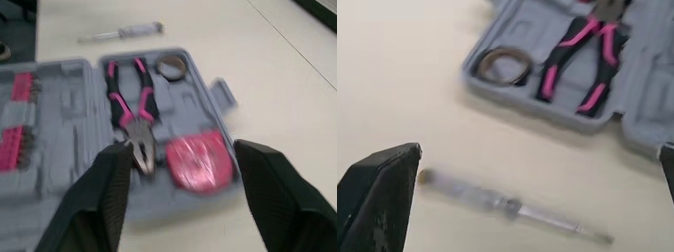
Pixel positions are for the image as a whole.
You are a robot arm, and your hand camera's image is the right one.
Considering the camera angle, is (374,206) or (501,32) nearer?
(374,206)

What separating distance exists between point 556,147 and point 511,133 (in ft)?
0.116

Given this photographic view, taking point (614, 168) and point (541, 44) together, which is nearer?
point (614, 168)

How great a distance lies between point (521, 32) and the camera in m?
0.306

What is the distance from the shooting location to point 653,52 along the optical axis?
0.271 meters

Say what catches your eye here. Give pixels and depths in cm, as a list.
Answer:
- screwdriver (514, 207): 22.8 cm

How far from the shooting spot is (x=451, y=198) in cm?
23.5

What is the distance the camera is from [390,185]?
7.8cm

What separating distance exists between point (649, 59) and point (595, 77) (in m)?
0.045

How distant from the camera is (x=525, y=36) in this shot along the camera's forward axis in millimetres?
304

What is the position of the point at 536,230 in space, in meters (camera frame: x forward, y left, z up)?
(0.223, -0.020, -0.067)

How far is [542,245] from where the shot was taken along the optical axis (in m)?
0.218

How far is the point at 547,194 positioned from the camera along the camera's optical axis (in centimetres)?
23.5

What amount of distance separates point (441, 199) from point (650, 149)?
14.5 centimetres

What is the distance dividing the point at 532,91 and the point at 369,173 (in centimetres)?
20.9

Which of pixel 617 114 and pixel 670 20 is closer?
pixel 617 114

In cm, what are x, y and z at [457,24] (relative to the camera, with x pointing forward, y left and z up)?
(32.6, 4.5, 9.5)

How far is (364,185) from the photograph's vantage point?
6.9 cm
